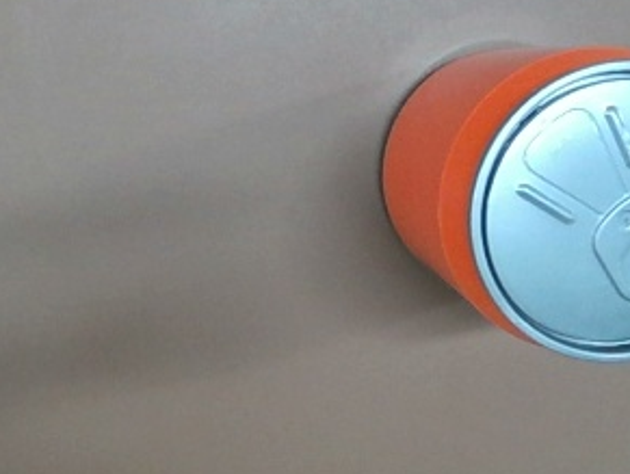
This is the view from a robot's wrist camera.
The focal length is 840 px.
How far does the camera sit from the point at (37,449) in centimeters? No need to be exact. 65
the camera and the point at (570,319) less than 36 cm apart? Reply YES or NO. NO
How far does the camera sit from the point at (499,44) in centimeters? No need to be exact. 63
